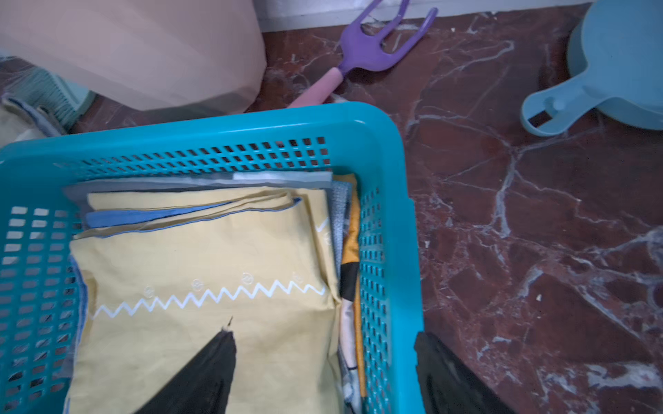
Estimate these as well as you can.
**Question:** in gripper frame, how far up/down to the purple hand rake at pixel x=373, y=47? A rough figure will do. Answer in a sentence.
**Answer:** In the gripper's frame, the vertical correction needed to align with the purple hand rake at pixel x=373, y=47 is 12cm up.

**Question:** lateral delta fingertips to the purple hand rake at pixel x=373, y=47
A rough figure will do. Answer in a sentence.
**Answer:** Laterally, the purple hand rake at pixel x=373, y=47 lies away from the gripper tips by 5cm right.

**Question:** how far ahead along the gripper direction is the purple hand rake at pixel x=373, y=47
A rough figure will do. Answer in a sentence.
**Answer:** The approach depth from the fingertips to the purple hand rake at pixel x=373, y=47 is about 25cm.

